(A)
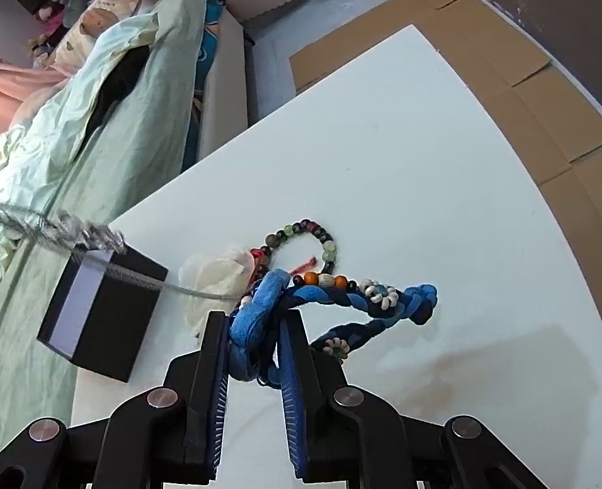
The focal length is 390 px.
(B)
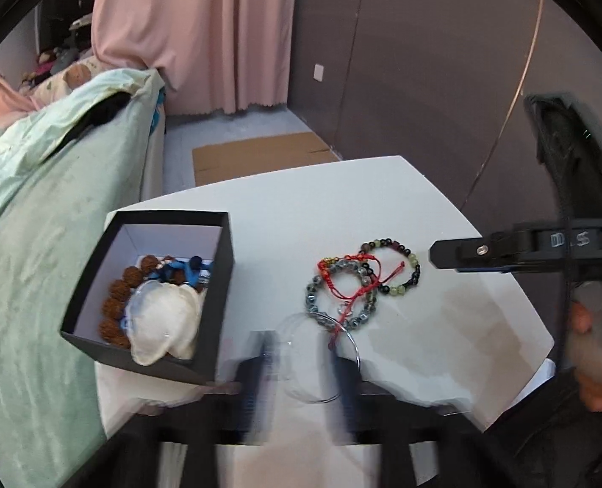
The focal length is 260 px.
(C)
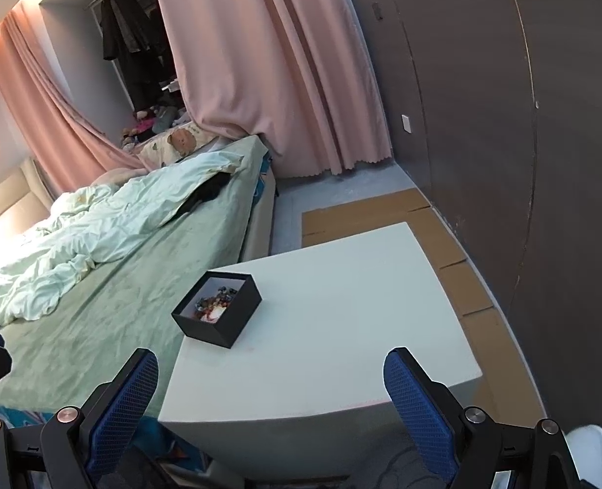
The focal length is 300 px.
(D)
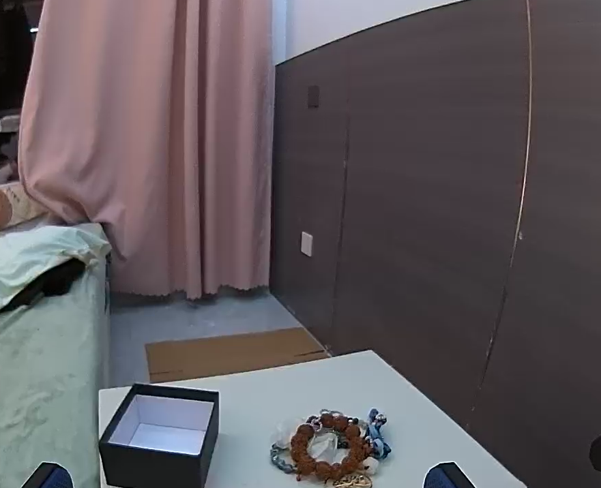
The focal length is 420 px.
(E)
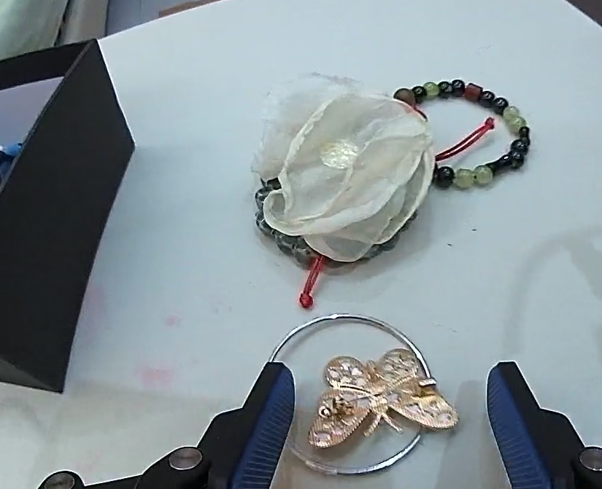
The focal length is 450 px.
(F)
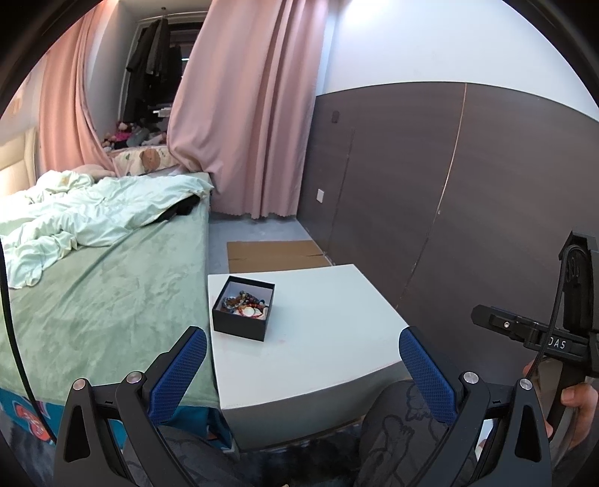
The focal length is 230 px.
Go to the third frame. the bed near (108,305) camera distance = 65 cm
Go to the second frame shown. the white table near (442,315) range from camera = 21 cm
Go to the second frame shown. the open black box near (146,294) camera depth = 16 cm
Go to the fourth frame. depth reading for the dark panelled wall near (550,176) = 71 cm
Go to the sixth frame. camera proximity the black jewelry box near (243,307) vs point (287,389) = point (287,389)
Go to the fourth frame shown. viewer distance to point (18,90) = 203 cm
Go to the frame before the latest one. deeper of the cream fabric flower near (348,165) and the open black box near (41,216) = the cream fabric flower
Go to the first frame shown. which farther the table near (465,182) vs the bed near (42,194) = the bed
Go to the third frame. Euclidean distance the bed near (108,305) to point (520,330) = 115 cm
